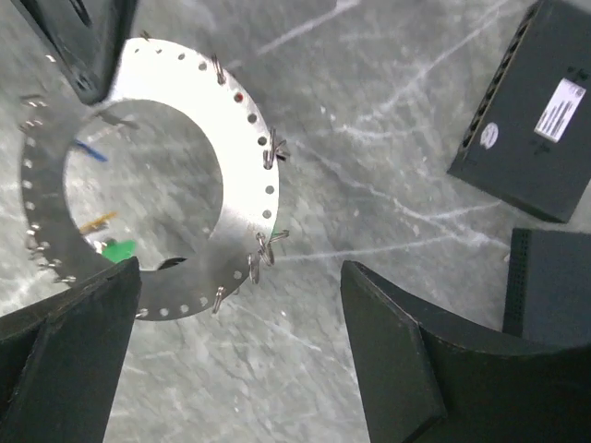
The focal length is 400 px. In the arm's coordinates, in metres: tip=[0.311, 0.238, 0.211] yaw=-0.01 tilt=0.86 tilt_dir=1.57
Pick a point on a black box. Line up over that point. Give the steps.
Black box: pixel (566, 82)
Where the gripper would land: (246, 257)
Gap right in the image ≈ 0.252 m
Gap up in the image ≈ 0.129 m
Image right, in the arm's axes = (cos(yaw), sin(yaw)) = (cos(-0.01), sin(-0.01)) = (1.000, -0.010)
Image up, in the arm's axes = (-sin(yaw), cos(yaw)) = (0.010, 1.000)
Move = gap right × image right + gap up × image up = 0.252 × (1.000, -0.010) + 0.129 × (0.010, 1.000) = (0.253, 0.126) m
Target = tip + move = (0.311, 0.238) + (0.253, 0.126) = (0.564, 0.364) m
Length of the move = √(0.253² + 0.126²) = 0.283 m
Lined up already (within 0.02 m)? 0.283 ≥ 0.02, so no
